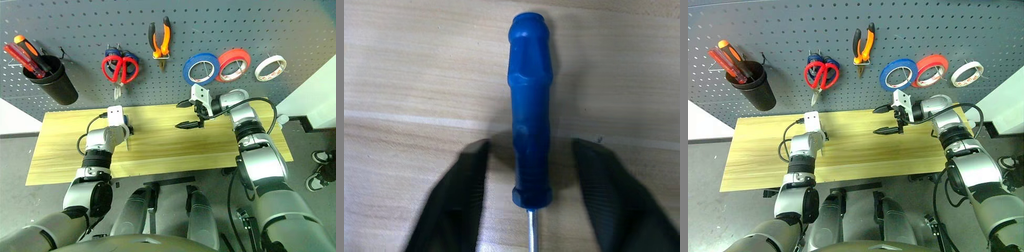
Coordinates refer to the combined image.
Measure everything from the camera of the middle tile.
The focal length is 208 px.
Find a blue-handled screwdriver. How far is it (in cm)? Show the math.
Position in the image: (530, 136)
Endpoints: (513, 132), (549, 132)
Size in pixels = 549 - 513 = 36 px
Actual size ≈ 1.6 cm
Depth = focal length * actual size / size in pixels = 208 * 1.6 / 36 = 9.2 cm
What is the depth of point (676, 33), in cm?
10.1
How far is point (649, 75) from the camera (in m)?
0.101
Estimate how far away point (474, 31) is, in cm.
10.6
